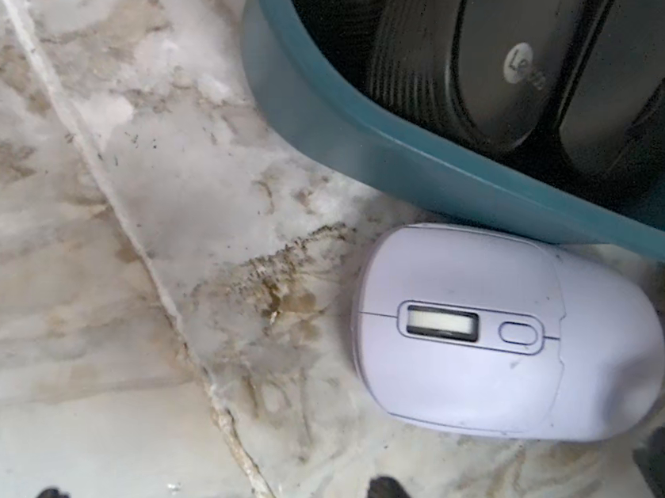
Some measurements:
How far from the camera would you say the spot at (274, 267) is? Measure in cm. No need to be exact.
The camera sees the spot at (274, 267) at a depth of 18 cm.
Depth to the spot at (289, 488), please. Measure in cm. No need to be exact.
The scene depth at the spot at (289, 488) is 18 cm.
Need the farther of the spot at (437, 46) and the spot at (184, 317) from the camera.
Comparing how far the spot at (437, 46) and the spot at (184, 317) are from the camera, the farther is the spot at (184, 317).
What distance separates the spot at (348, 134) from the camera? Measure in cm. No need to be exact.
The spot at (348, 134) sits 13 cm from the camera.
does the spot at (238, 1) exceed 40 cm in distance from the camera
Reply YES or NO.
NO
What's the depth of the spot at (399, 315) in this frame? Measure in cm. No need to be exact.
The camera sees the spot at (399, 315) at a depth of 16 cm.
